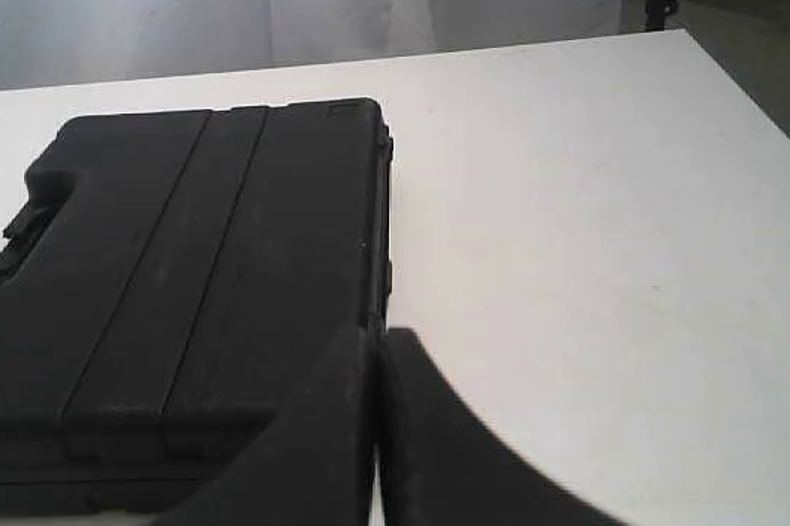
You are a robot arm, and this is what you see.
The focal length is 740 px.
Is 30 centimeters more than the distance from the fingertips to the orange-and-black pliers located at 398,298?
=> no orange-and-black pliers in view
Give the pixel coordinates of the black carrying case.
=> 156,278
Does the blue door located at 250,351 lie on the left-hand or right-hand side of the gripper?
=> not visible
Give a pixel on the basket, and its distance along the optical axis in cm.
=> no basket visible
